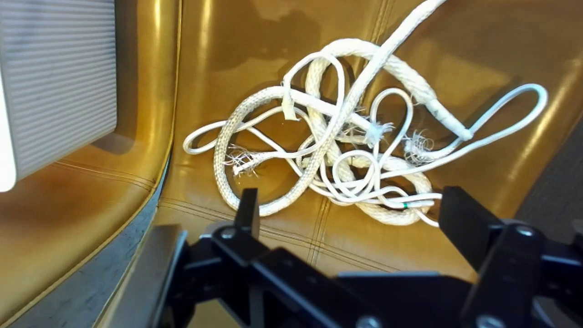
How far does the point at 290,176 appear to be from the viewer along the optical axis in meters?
0.431

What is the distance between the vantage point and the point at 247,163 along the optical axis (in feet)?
1.417

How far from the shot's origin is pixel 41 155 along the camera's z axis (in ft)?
1.091

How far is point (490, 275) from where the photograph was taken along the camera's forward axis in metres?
0.085

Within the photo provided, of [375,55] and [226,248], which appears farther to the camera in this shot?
[375,55]

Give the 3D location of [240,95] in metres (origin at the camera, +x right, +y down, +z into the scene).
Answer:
(-0.061, -0.083, 0.406)

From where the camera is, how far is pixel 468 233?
0.441 ft

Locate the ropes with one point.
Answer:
[335, 125]

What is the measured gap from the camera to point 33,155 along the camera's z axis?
0.322m

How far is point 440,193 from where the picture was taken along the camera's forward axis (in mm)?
397

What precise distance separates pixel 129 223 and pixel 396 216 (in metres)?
0.321

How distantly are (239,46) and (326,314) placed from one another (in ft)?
1.188

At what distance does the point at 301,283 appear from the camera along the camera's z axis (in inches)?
3.34

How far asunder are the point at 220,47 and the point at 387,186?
0.259m

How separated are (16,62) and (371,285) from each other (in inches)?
13.36

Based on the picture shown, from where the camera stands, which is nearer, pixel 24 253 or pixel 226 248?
pixel 226 248

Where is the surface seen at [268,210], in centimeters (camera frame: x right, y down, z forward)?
(-3.0, 6.0, 43.6)

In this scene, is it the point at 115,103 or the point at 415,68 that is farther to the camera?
the point at 115,103
